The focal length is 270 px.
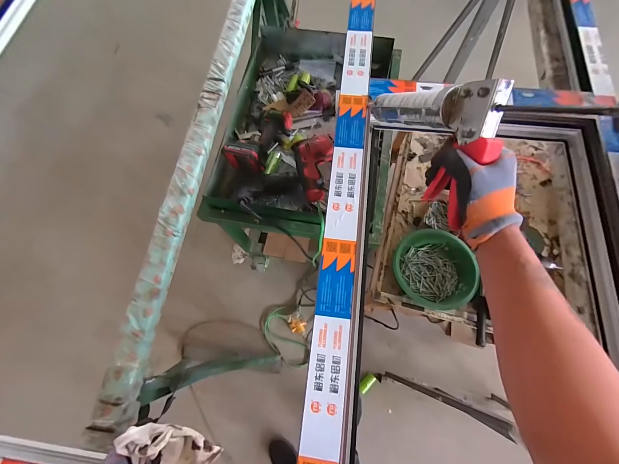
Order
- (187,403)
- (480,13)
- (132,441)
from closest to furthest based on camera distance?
1. (132,441)
2. (187,403)
3. (480,13)

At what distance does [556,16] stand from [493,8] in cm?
61.8

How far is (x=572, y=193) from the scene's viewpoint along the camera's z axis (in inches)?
24.94

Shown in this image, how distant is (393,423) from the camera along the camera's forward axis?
121.0cm

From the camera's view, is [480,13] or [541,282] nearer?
[541,282]

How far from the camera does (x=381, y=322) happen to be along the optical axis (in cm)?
119.7

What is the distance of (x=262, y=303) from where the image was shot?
60.03 inches

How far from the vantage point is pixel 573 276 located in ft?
1.947

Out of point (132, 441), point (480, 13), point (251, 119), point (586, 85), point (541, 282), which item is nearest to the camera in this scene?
point (541, 282)

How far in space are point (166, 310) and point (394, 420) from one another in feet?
3.821

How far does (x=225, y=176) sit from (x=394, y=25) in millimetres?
2137

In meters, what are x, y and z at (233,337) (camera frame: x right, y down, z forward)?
(-0.410, 0.573, 1.480)

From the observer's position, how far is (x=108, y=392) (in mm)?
536

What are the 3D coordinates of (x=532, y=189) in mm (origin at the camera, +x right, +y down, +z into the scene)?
(747, -142, 916)

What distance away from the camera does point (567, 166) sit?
0.669m

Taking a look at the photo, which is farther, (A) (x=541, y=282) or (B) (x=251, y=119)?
(B) (x=251, y=119)

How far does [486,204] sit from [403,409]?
125.3 cm

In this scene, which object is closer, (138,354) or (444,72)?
(138,354)

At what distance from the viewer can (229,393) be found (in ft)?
4.231

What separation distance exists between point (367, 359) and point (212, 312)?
0.818 metres

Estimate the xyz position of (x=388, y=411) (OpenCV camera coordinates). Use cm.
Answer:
(35.4, 80.3, 122.2)

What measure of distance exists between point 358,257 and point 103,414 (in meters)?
0.585

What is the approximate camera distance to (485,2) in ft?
4.172
